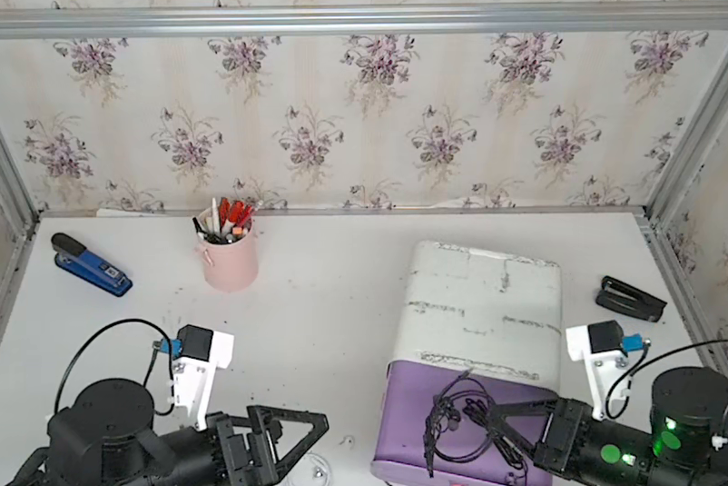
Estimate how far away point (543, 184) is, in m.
1.24
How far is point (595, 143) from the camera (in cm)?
117.3
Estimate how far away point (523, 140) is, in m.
1.17
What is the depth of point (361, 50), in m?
1.04
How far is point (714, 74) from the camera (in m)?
1.05
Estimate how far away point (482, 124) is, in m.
1.14
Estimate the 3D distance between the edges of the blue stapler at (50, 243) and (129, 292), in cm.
16.6
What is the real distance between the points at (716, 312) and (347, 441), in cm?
67.6
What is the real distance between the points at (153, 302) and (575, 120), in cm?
78.5
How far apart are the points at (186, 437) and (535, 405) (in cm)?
31.8
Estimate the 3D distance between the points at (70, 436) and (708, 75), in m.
1.08
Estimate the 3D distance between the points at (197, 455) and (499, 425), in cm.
28.8
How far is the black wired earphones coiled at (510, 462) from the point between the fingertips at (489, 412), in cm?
15.2
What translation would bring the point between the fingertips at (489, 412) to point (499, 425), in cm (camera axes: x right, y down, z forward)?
0.5, 0.9, -1.7
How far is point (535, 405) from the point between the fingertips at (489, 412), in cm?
5.2
